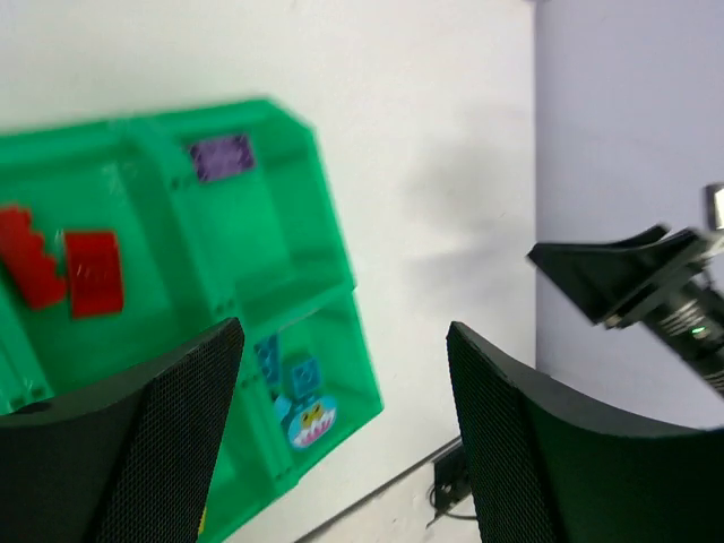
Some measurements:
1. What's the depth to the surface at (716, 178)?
0.648 m
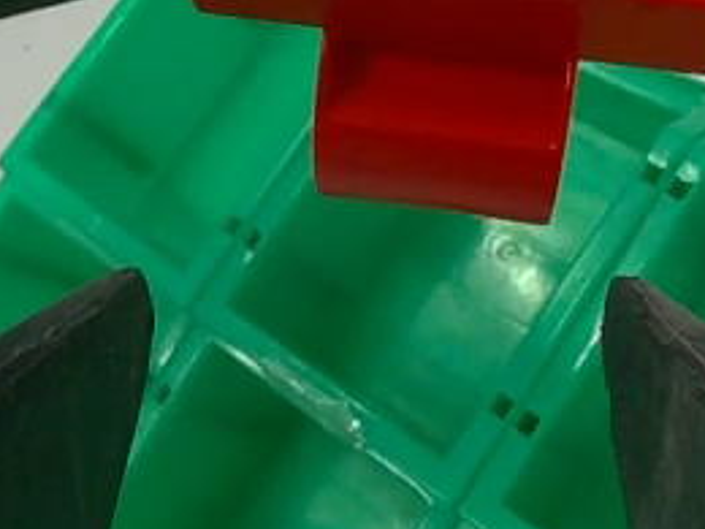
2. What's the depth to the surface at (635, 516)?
0.127 m
